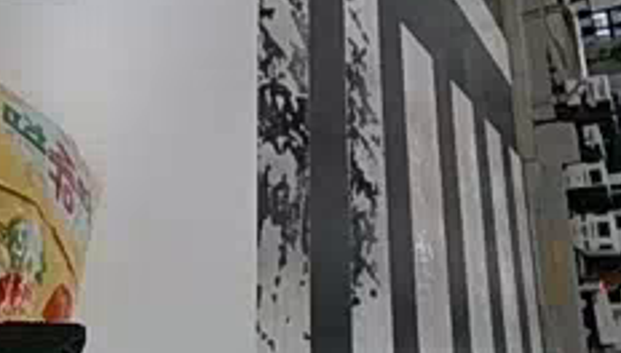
Give me the difference in range between the spot at (343, 298) and the spot at (180, 279), the first being farther. (Unit: m) 1.85 m
Can you tell if the spot at (416, 215) is more than 1.3 m away from the camera? True or false? true
depth of the spot at (512, 100)
(Unit: m) 6.20 m
Measure the spot at (512, 100) to the spot at (606, 276), straight line. (Unit: m) 3.80 m
I need to know: is the spot at (424, 108) nearer the camera than the spot at (606, 276) is? True or false? true
Compute the depth of the spot at (424, 153) in camera coordinates. (Unit: m) 3.40 m
